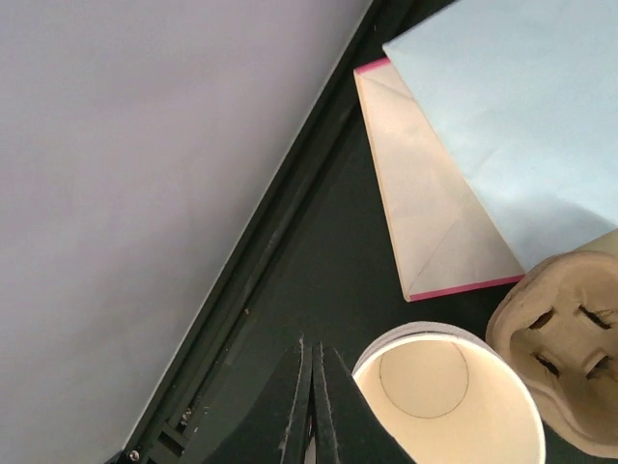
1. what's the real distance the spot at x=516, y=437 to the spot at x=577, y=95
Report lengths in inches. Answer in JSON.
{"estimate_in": 9.4}
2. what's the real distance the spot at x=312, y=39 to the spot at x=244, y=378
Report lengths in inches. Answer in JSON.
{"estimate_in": 12.1}
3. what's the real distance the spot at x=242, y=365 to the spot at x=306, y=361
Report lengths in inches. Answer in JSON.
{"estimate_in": 11.4}
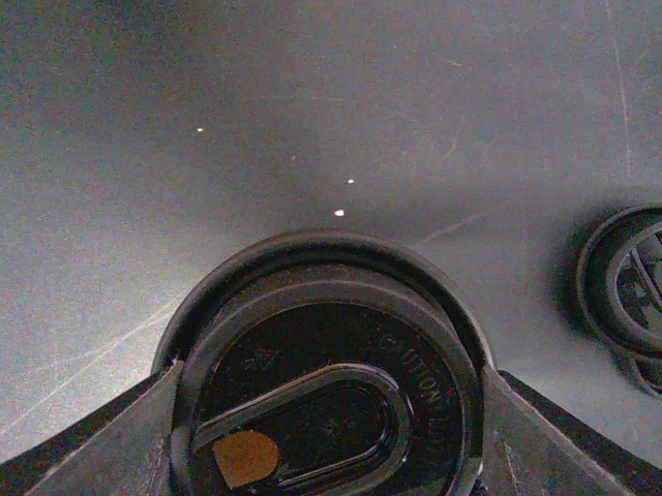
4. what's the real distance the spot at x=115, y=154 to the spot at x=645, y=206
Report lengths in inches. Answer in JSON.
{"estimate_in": 11.1}
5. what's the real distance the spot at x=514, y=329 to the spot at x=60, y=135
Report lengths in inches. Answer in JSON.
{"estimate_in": 10.1}
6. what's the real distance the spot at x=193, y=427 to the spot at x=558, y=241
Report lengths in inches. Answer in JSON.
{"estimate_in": 8.8}
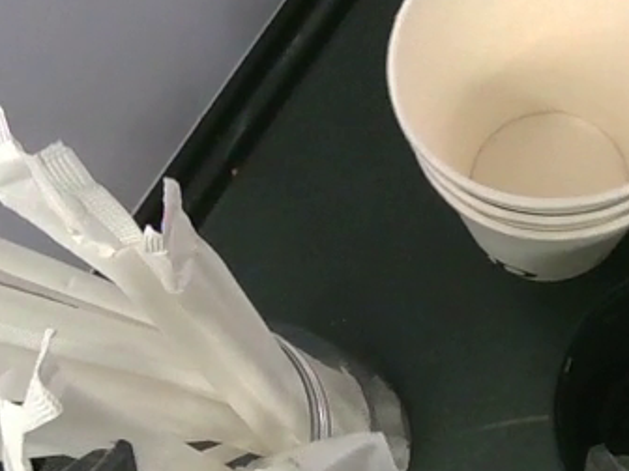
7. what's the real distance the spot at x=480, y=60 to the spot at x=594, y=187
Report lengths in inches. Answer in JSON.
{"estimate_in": 2.8}
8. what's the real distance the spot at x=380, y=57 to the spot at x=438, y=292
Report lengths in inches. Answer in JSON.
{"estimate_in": 5.0}
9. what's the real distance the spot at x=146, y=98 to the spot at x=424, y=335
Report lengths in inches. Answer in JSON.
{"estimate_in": 7.6}
